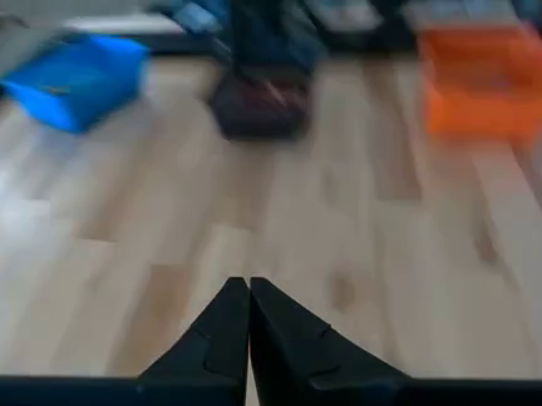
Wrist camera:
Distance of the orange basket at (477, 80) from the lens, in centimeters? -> Roughly 46.9 cm.
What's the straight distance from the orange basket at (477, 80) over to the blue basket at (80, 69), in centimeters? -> Roughly 50.9 cm.
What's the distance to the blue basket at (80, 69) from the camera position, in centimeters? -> Roughly 57.3 cm.
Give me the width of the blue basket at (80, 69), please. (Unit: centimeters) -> Roughly 16.5 cm.
